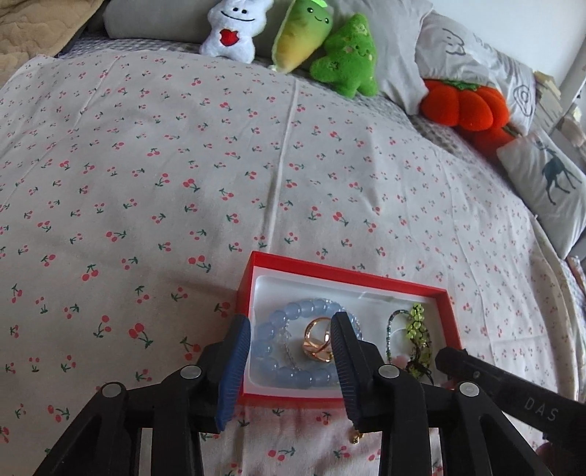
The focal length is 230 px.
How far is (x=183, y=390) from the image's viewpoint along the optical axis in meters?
0.066

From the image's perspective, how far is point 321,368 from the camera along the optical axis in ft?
0.512

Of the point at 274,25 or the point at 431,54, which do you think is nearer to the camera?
the point at 274,25

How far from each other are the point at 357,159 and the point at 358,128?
69 millimetres

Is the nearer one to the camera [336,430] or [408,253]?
[336,430]

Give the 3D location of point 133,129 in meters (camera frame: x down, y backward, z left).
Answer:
(-0.146, -0.269, 0.200)

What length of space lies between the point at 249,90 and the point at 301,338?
13.69 inches

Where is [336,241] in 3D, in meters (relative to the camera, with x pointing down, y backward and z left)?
(-0.004, -0.273, -0.044)

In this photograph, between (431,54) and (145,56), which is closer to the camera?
(145,56)

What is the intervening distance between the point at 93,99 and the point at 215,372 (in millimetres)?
427

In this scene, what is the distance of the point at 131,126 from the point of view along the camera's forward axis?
271 mm

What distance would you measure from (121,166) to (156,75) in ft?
0.612

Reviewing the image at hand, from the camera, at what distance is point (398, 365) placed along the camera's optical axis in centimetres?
17.9

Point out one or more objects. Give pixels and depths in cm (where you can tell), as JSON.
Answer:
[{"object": "small gold trinket", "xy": [356, 437], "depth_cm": 16.8}, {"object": "bedspread", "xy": [182, 164], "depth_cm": 26.3}, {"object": "gold ring", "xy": [316, 338]}, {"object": "red box", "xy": [245, 289], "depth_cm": 17.0}]

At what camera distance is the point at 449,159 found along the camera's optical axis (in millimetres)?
478

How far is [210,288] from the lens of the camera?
20.3 centimetres

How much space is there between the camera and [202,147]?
0.947ft

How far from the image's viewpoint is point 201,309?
19.0cm
